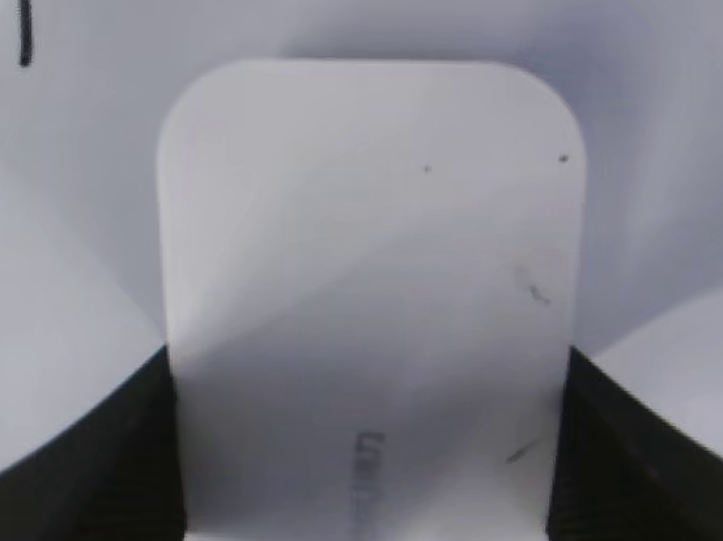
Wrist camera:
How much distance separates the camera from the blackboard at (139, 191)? No blackboard in view
